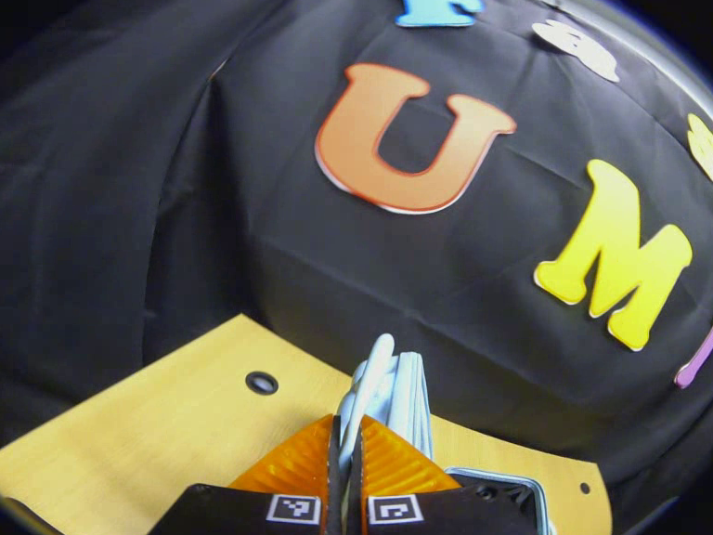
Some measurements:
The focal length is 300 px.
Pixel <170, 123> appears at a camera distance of 0.381 metres.
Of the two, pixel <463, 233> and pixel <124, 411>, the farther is pixel <463, 233>.
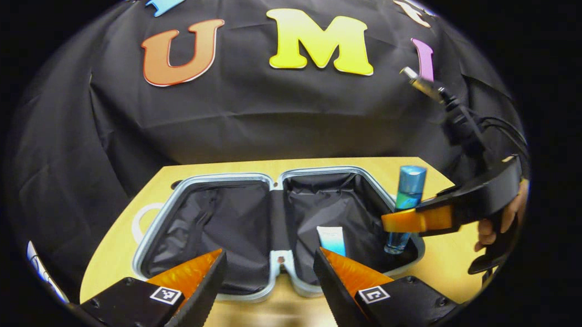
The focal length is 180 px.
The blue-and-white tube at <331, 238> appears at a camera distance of 0.281 metres.
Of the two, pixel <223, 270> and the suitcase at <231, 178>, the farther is the suitcase at <231, 178>.
